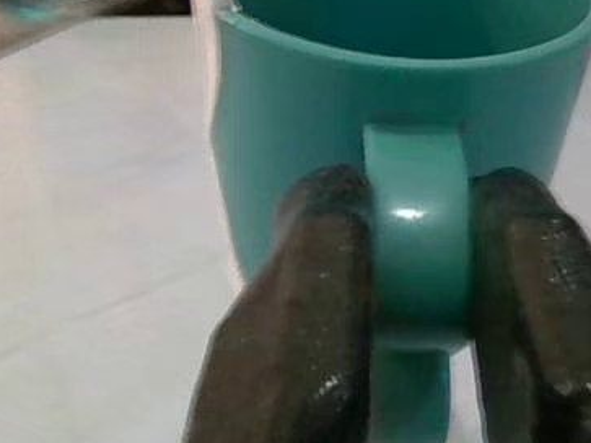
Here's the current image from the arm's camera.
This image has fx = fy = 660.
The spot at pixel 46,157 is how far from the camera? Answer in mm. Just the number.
428
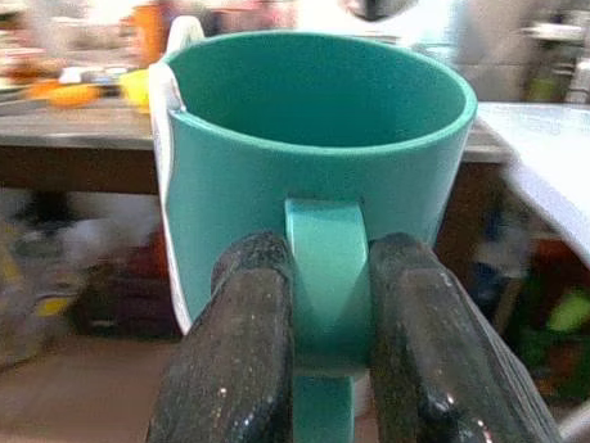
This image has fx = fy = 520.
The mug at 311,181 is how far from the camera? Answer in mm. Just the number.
96
